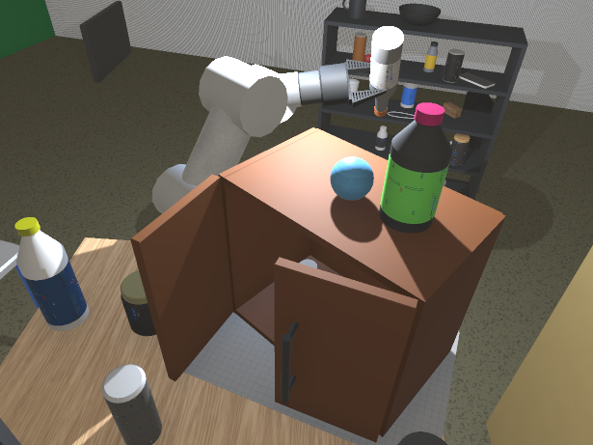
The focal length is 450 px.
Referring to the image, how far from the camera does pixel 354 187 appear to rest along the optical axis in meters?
0.56

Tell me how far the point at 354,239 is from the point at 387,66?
49.3 centimetres

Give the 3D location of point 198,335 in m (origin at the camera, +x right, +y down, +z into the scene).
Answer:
(-0.159, 0.182, 0.726)

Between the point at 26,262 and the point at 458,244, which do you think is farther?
the point at 26,262

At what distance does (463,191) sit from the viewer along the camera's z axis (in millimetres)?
2285

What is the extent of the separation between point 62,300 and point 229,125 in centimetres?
39.9

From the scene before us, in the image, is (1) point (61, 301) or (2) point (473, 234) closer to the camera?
(2) point (473, 234)

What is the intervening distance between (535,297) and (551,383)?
0.83 m

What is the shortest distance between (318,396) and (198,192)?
12.88 inches

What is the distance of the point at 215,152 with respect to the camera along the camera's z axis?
27.33 inches

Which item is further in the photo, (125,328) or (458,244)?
(125,328)

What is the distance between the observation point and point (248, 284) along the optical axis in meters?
0.80

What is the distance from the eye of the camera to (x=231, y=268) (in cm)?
74.4

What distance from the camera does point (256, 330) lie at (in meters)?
0.79

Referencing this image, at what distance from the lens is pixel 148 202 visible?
2.17 m

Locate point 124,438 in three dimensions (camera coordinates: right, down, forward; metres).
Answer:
(-0.233, 0.294, 0.614)

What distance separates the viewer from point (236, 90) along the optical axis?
65.5cm

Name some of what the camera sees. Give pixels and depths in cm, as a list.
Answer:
- ball [352, 178]: 55.7 cm
- bottle [50, 277]: 70.5 cm
